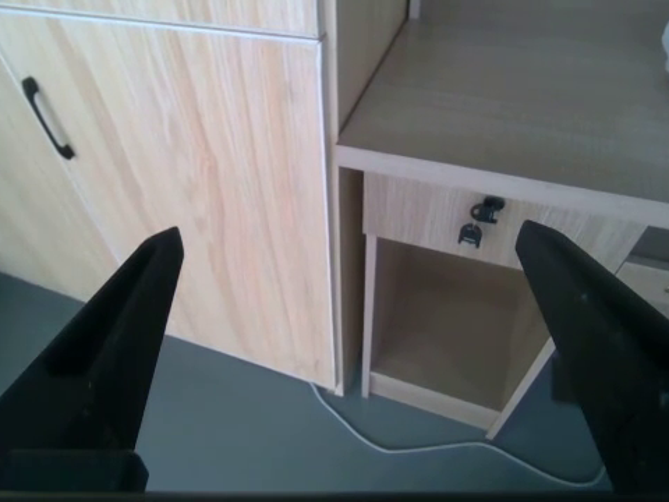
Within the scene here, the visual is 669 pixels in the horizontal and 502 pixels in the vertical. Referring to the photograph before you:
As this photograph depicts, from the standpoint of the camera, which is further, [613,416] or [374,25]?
[374,25]

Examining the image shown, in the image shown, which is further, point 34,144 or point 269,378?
point 269,378

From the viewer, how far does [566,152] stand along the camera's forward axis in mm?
472

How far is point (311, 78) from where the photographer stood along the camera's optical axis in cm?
43.8

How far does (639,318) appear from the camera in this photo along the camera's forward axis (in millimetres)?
96

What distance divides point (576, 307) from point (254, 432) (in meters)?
0.948

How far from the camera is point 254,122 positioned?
49.6cm

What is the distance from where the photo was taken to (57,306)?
1.134 m

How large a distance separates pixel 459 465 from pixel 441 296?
341mm

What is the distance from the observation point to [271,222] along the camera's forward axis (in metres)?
0.609

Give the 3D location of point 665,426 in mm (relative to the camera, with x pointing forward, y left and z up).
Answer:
(81, -56, -30)

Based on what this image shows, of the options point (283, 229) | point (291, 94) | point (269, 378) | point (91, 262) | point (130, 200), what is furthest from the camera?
point (269, 378)

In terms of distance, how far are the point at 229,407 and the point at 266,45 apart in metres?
0.788

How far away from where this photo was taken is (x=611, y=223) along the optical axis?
0.468 m

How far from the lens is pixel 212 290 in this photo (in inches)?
31.20

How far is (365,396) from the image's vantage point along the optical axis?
3.253ft

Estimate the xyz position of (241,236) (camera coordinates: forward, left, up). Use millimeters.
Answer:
(649, 133, 20)

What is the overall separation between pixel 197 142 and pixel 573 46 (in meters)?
0.491

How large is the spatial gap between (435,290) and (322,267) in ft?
1.493

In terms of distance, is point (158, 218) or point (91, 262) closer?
point (158, 218)

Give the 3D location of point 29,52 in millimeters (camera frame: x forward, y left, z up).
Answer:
(522, 362, 237)

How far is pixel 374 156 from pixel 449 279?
62.0cm

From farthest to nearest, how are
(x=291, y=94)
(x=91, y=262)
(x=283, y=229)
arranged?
(x=91, y=262)
(x=283, y=229)
(x=291, y=94)
